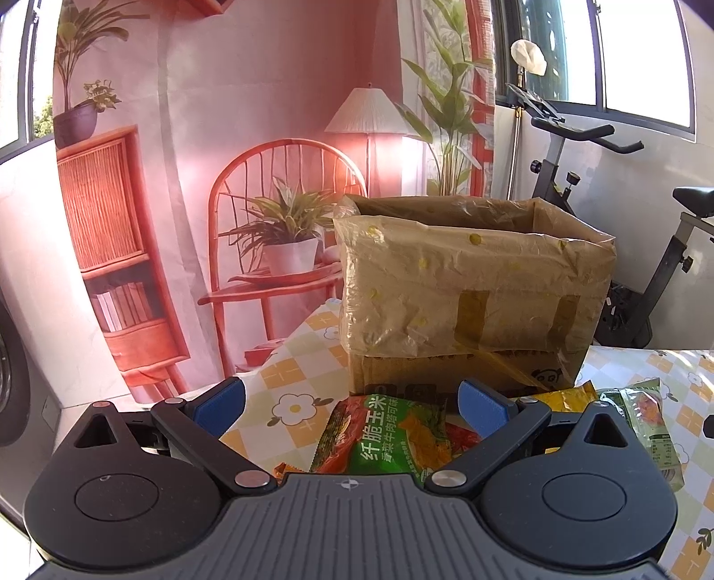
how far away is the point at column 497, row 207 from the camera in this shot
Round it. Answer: 44 cm
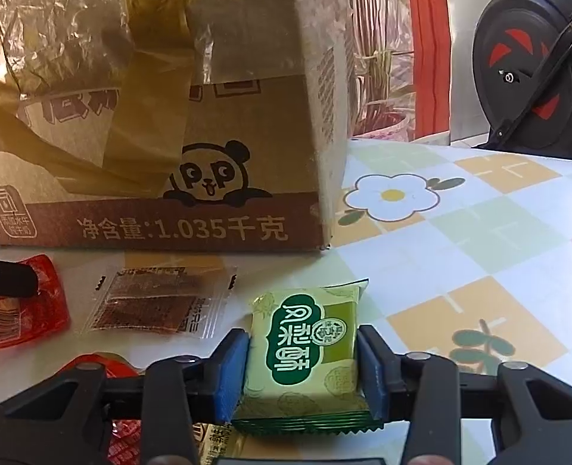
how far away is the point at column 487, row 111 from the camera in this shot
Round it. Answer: 117 cm
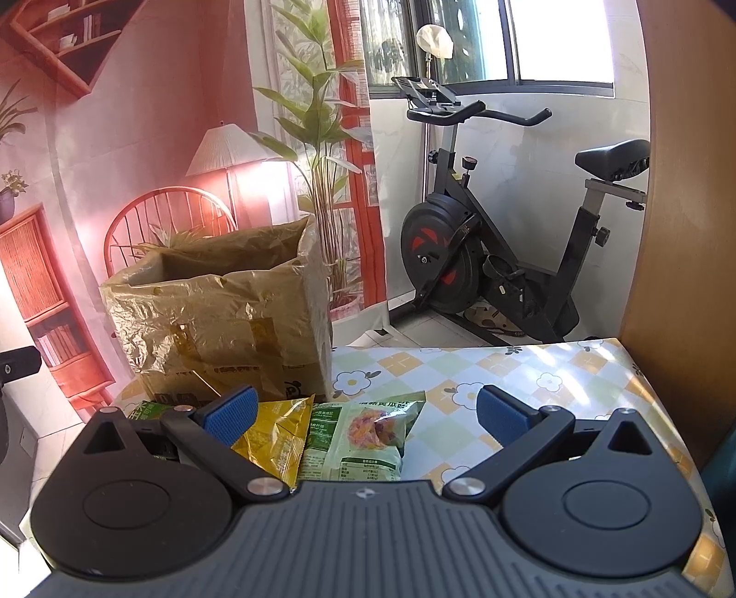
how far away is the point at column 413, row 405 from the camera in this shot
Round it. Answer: 38 cm
